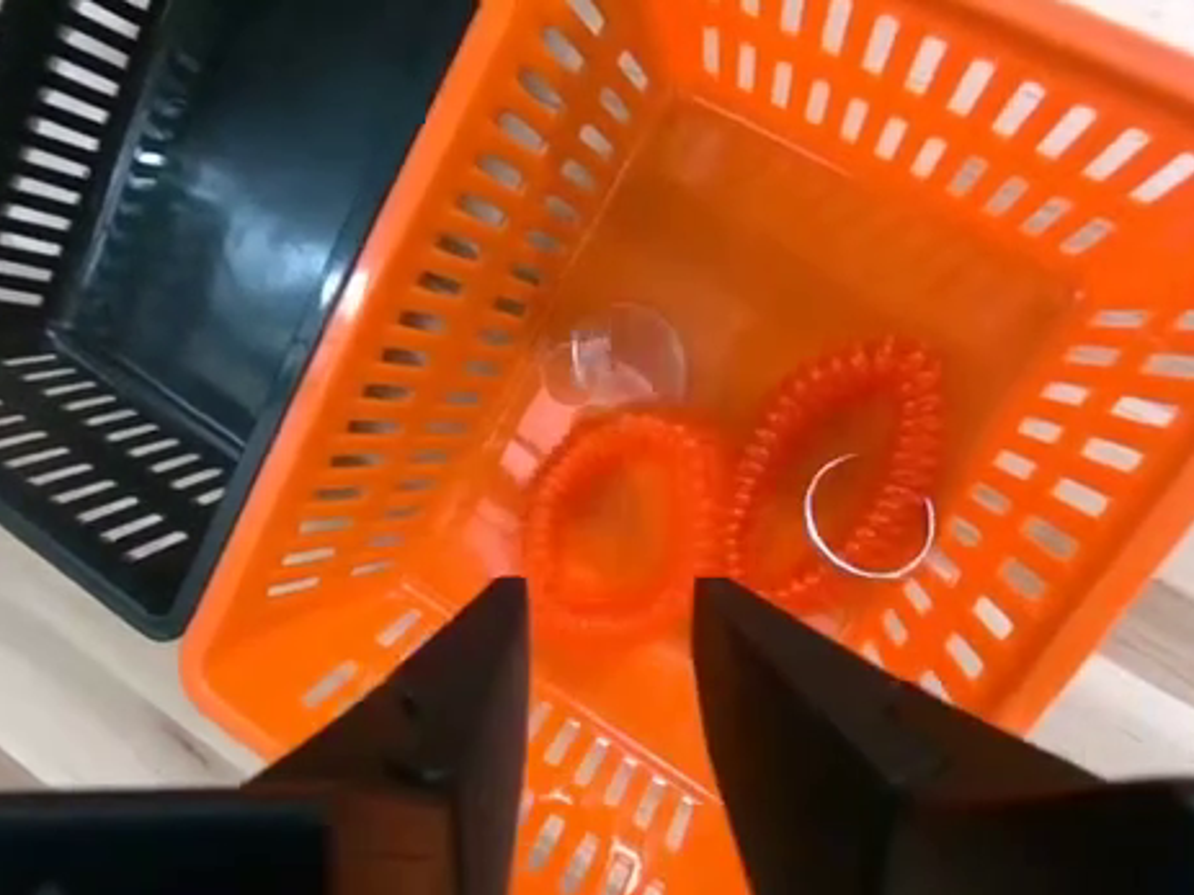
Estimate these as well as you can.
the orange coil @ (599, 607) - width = 4.1 cm
